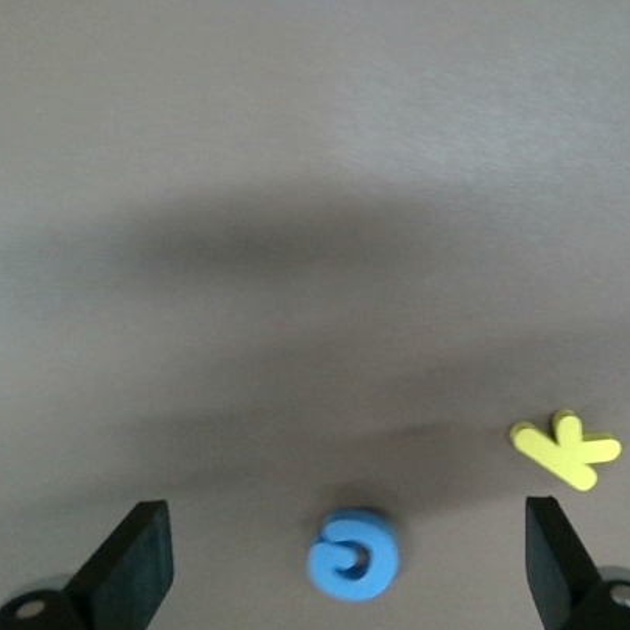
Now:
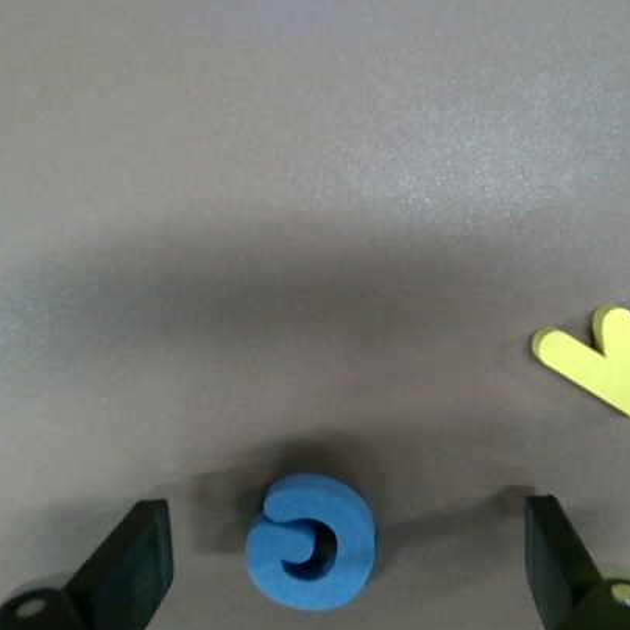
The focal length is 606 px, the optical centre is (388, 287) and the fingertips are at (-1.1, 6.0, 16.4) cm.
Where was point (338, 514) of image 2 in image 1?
[373, 537]
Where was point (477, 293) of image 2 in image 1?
[472, 392]
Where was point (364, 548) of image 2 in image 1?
[389, 560]
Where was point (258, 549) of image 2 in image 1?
[317, 559]
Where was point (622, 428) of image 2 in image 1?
[567, 493]
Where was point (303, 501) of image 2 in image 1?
[349, 528]
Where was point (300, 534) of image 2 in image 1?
[346, 550]
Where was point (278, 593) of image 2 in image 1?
[330, 587]
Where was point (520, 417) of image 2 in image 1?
[499, 480]
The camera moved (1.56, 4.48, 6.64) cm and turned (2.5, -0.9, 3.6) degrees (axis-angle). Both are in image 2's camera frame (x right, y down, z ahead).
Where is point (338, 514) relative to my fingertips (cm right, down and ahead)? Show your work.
In image 1: (373, 537)
Lens distortion: small
With the camera's turn undone = (373, 537) rotated by (-2.5, 0.9, -3.6) degrees = (399, 569)
Shift in x = 399 - 338 = 61 px
Pixels from centre = 399 - 388 = 11 px
Depth = (focal length · move right - pixels from centre · move ahead) / shift = (606 · 1.56 - 11 · 6.64) / 61 = (945.36 - 73.04) / 61 = 872.32 / 61 = 14.3 cm
Right of the camera = (x - centre x) · depth / focal length = (338 - 388) · 14.3 / 606 = -1.2 cm
Down from the camera = (y - centre y) · depth / focal length = (514 - 287) · 14.3 / 606 = 5.4 cm
From the fingertips = (right, down, depth) - fingertips = (-1.2, 5.4, 14.3) - (-1.1, 6.0, 16.4) = (-0.1, -0.6, -2.1) cm
If I closed now, would that point be between the fingertips? yes
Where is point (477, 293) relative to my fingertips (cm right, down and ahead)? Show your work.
In image 1: (472, 392)
Lens distortion: small
With the camera's turn undone = (472, 392) rotated by (-2.5, 0.9, -3.6) degrees = (490, 414)
Shift in y = 414 - 293 = 121 px
Pixels from centre = 414 - 287 = 127 px
Depth = (focal length · move down - pixels from centre · move ahead) / shift = (606 · 4.48 - 127 · 6.64) / 121 = (2714.88 - 843.28) / 121 = 1871.6 / 121 = 15.5 cm
Right of the camera = (x - centre x) · depth / focal length = (477 - 388) · 15.5 / 606 = 2.3 cm
Down from the camera = (y - centre y) · depth / focal length = (293 - 287) · 15.5 / 606 = 0.2 cm
From the fingertips = (right, down, depth) - fingertips = (2.3, 0.2, 15.5) - (-1.1, 6.0, 16.4) = (3.4, -5.8, -0.9) cm
If I closed now, would that point be between the fingertips? no
